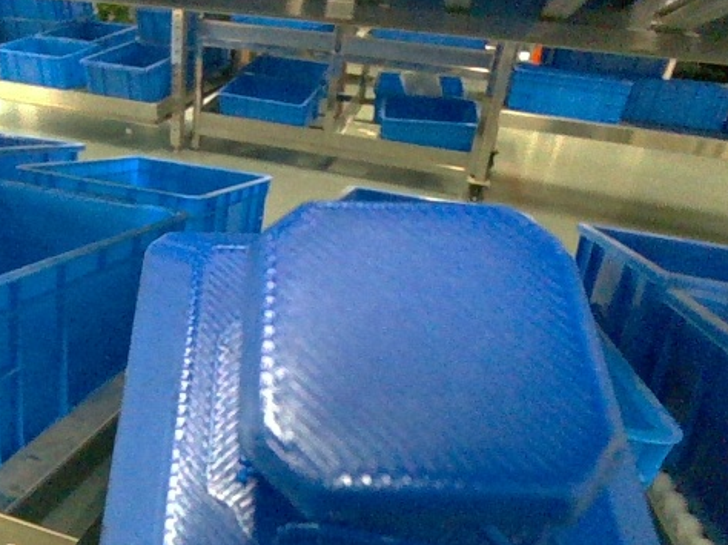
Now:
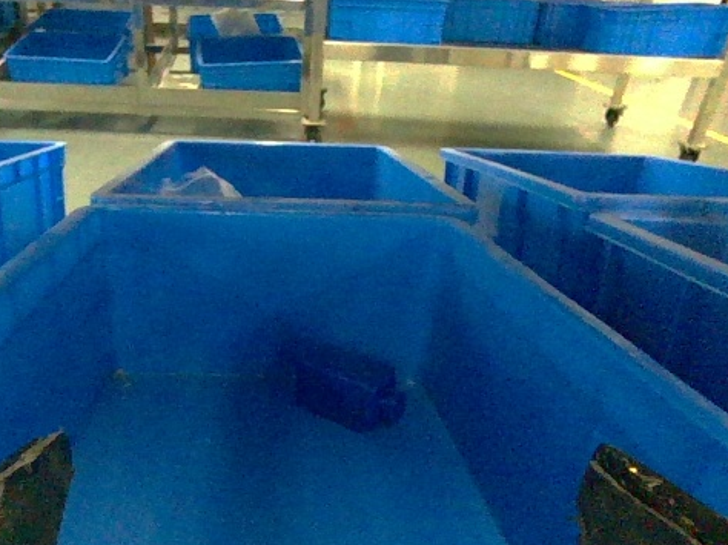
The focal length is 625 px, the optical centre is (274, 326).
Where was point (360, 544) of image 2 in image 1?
hidden
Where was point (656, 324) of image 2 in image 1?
[693, 374]
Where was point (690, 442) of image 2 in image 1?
[626, 401]
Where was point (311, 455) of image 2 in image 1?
hidden
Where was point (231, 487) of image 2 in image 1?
hidden
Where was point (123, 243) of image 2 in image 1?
hidden
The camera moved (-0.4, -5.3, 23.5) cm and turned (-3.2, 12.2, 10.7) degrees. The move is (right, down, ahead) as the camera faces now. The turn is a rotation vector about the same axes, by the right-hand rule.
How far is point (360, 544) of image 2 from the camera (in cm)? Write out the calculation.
In image 1: hidden, so can't triangulate
Estimated depth ≈ 38.5 cm
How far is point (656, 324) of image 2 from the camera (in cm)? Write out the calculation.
In image 1: (693, 374)
Lens distortion: small
Corrected for the turn = (693, 374) rotated by (3.2, -12.2, -10.7) degrees = (521, 277)
Disparity in x = 521 - 656 = -135 px
Pixels from centre = 521 - 274 = 247 px
Depth = (focal length * move right - pixels from centre * move ahead) / disparity = (625 * (-0.4) - 247 * 23.5) / (-135) = (-250 - 5804.5) / (-135) = -6054.5 / (-135) = 44.8 cm
